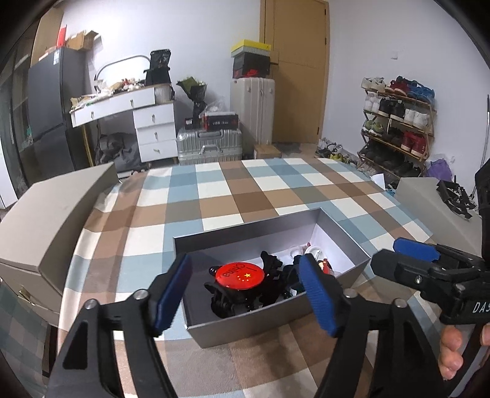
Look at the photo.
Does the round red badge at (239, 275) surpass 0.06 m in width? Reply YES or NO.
NO

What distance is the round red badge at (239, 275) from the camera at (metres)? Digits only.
0.155

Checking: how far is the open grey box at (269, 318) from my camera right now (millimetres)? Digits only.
137

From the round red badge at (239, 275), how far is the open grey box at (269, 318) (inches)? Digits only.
1.8

